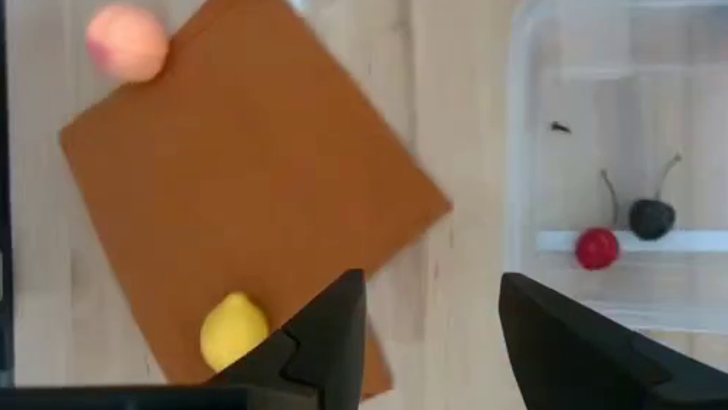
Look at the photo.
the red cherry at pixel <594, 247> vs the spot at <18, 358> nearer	the red cherry at pixel <594, 247>
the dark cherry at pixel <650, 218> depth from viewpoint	25.8 cm
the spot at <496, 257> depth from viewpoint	29.8 cm
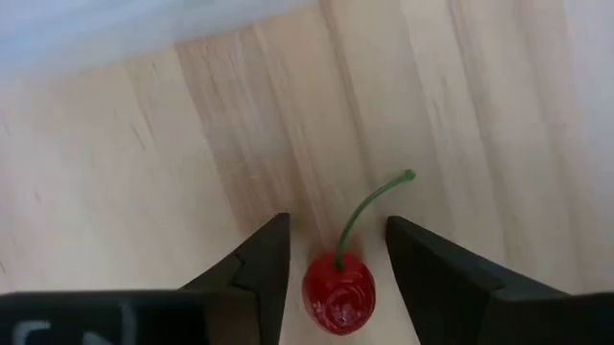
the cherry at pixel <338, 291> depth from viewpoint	9.8 cm
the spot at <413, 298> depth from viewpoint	8.8 cm
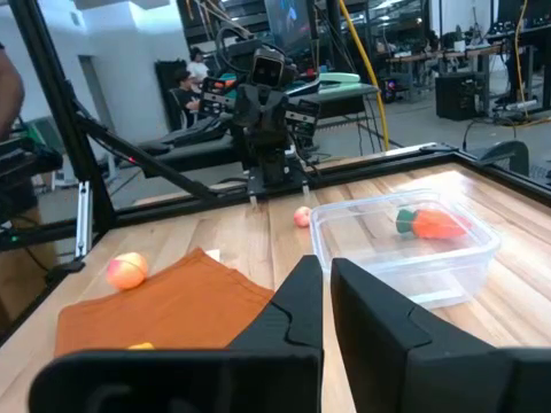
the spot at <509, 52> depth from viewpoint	364.7 cm
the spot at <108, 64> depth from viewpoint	409.8 cm
